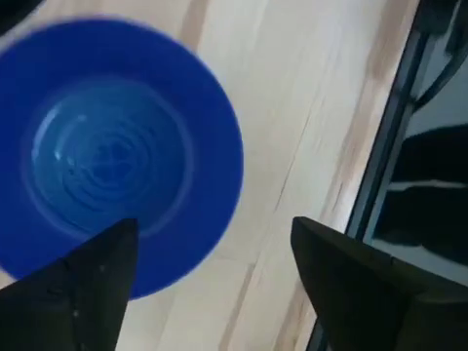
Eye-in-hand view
the blue bowl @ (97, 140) from gripper fingertips	105 millimeters
